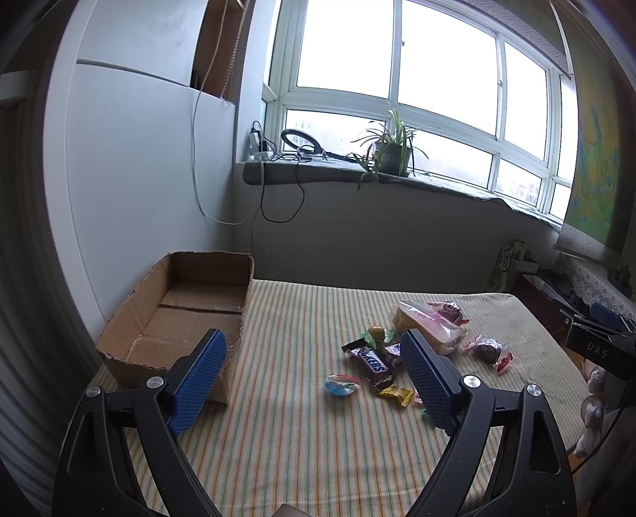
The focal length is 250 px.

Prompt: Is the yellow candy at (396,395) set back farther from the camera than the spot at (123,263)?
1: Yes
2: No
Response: 2: No

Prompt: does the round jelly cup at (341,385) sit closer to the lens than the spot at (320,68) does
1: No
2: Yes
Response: 2: Yes

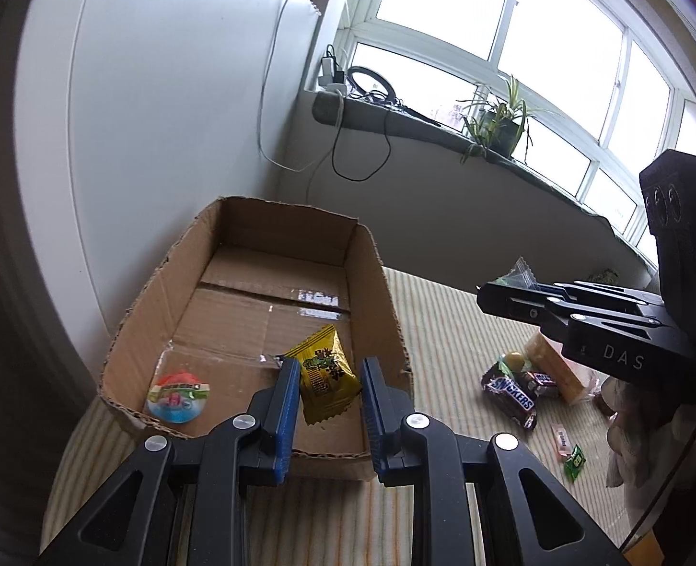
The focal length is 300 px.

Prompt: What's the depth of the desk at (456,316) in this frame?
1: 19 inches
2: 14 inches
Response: 2: 14 inches

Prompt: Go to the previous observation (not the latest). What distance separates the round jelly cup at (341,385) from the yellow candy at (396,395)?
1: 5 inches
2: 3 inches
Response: 2: 3 inches

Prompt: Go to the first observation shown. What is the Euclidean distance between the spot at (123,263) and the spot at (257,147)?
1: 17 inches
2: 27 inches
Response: 2: 27 inches

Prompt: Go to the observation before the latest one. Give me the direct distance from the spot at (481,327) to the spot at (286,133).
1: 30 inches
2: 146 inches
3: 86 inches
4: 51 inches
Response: 4: 51 inches

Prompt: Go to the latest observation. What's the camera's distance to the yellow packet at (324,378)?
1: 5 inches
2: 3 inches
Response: 1: 5 inches

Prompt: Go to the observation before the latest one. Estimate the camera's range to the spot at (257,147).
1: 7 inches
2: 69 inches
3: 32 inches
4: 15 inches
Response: 3: 32 inches

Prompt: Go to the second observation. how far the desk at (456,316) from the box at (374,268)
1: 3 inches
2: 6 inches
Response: 2: 6 inches

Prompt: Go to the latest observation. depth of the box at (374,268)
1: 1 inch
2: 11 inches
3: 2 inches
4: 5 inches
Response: 2: 11 inches

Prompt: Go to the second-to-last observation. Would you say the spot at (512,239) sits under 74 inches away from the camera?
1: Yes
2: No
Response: 1: Yes

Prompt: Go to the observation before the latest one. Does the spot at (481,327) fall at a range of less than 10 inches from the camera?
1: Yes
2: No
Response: 2: No

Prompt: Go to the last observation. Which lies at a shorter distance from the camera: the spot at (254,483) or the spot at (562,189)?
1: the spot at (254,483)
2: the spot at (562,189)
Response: 1: the spot at (254,483)

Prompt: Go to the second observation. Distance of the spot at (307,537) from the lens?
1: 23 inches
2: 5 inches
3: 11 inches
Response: 2: 5 inches

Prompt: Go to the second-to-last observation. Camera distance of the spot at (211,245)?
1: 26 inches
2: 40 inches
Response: 1: 26 inches

